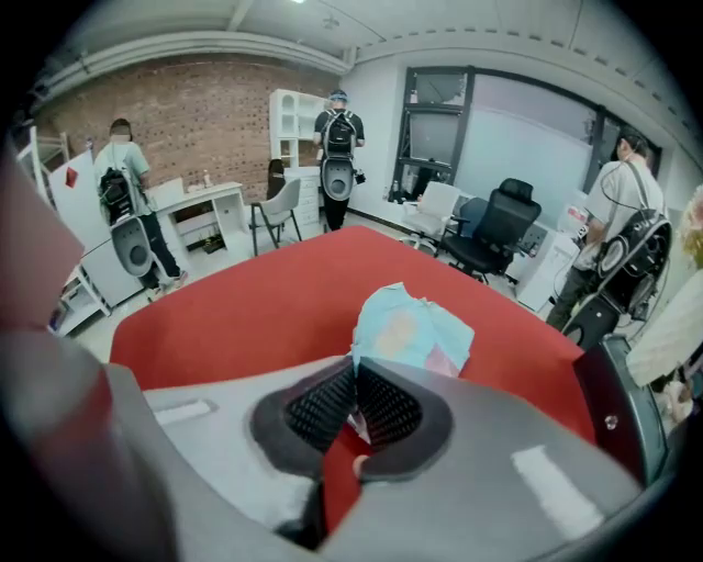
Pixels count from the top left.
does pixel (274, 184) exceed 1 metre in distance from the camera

Yes

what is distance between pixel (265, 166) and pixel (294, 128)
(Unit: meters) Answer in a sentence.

Pixel (265, 166) and pixel (294, 128) are 0.68 metres apart.

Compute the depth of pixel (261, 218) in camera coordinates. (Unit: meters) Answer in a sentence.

The camera's distance to pixel (261, 218) comes out to 1.42 metres.

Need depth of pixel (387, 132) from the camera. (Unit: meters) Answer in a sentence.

From the lens, pixel (387, 132) is about 1.96 metres away.

